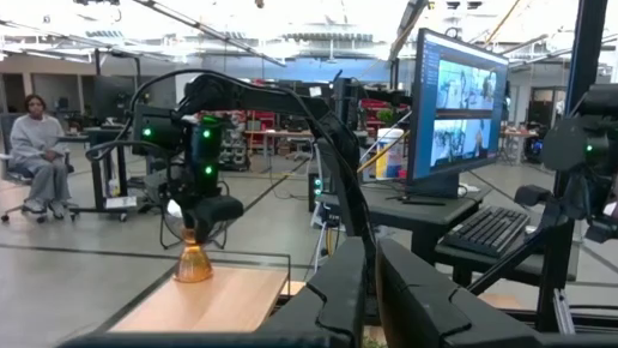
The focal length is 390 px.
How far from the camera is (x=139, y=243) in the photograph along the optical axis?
2.767 meters

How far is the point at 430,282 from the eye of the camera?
0.075 m

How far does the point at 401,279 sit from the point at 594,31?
0.529 m

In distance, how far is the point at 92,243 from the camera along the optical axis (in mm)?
2774

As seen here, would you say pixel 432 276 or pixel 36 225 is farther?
pixel 36 225

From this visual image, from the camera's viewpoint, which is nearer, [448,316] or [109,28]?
[448,316]

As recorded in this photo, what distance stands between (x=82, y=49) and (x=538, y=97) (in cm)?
491.3

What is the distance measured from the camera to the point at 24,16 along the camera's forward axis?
4.231 m

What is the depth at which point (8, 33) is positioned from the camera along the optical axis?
173.29 inches

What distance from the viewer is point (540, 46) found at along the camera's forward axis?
12.369 ft

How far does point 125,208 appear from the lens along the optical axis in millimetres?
3291

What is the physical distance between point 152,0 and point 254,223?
2538 mm

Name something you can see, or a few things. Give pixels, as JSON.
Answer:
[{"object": "person", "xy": [38, 153]}]

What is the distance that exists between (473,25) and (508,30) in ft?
1.130

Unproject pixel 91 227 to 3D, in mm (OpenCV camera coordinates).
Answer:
(-1628, 404, 3011)

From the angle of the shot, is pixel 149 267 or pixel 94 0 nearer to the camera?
pixel 149 267

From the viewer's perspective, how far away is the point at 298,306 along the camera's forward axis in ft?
0.216

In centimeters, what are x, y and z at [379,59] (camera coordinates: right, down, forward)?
(78.2, -126.2, 428.6)
